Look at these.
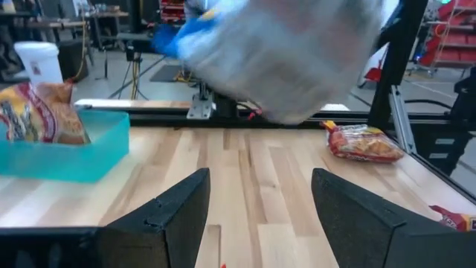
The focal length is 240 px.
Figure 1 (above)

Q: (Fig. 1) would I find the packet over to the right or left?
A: Right.
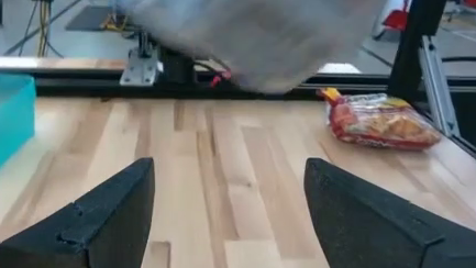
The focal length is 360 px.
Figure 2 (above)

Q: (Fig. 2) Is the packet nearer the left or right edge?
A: Right.
